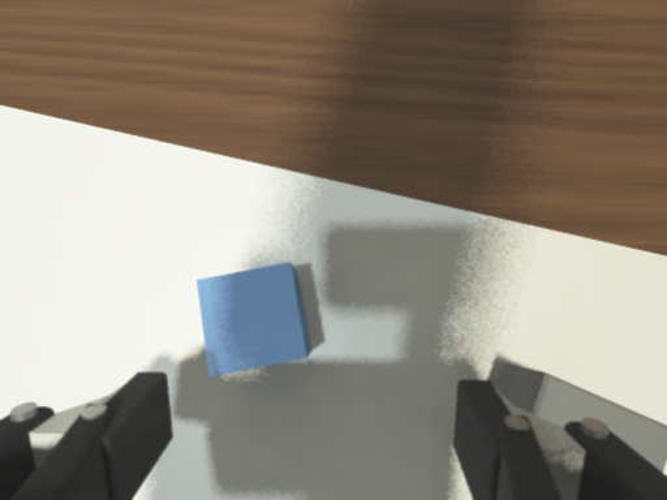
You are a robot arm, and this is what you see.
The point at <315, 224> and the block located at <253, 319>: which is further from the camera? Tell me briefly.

My answer is the point at <315, 224>.

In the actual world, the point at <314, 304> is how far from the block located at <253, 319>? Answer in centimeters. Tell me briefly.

roughly 3.8 centimeters

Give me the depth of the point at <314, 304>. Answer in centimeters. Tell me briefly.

About 16.4 centimeters from the camera.

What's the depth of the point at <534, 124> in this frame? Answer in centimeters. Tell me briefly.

Close to 18.1 centimeters.

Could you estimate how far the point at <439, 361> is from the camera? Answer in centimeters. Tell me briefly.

Roughly 16.0 centimeters from the viewpoint.

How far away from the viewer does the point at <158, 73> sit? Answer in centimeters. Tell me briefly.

Depth: 18.5 centimeters.

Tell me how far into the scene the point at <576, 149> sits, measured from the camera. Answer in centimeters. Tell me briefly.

17.9 centimeters.

